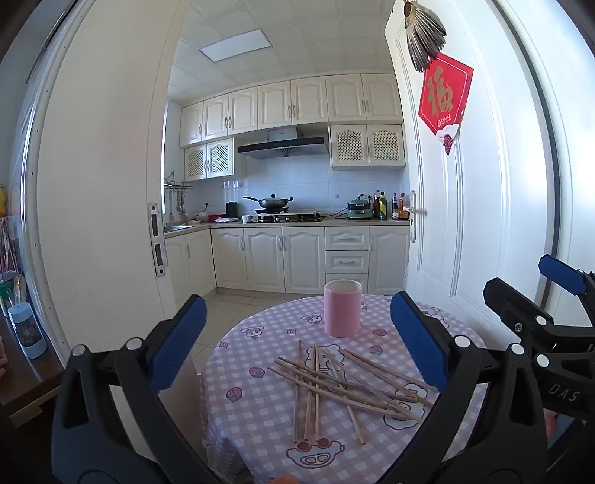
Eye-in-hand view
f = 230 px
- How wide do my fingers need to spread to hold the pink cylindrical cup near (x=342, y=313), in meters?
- Close to 0.080 meters.
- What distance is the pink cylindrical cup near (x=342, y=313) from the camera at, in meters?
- I'd estimate 0.442 meters.
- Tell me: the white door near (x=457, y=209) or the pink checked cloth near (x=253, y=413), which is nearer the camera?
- The pink checked cloth.
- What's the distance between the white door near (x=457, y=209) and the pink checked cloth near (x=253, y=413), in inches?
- The distance is about 29.9 inches.
